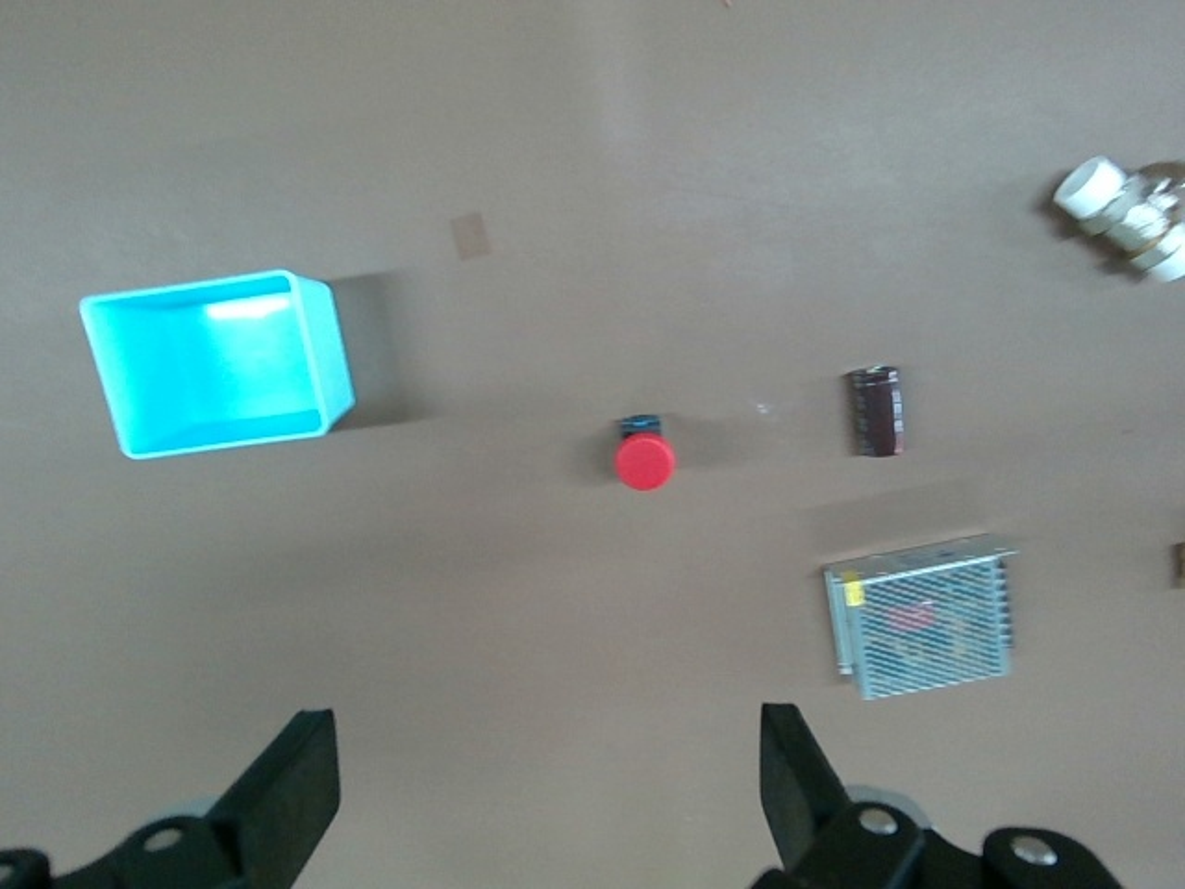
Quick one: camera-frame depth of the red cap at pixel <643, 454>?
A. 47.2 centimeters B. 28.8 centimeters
A

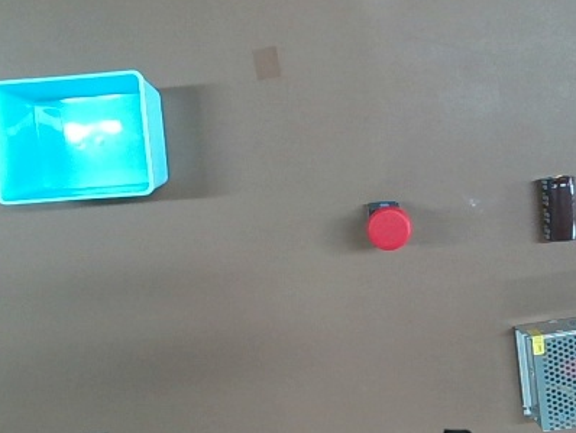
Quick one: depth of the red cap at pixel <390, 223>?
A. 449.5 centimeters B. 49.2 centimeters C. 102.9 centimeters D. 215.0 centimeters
B

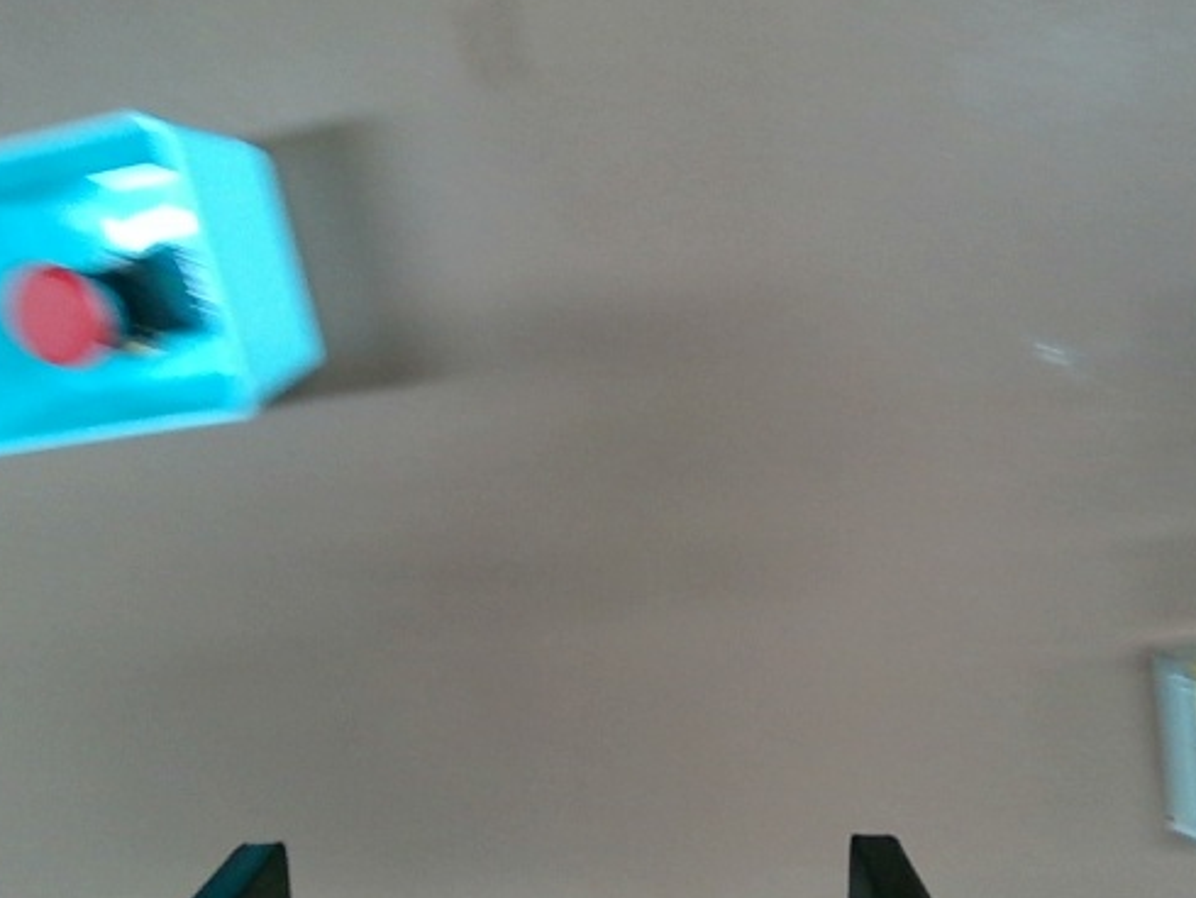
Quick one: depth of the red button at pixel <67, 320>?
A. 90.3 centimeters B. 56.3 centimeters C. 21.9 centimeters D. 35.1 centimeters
D

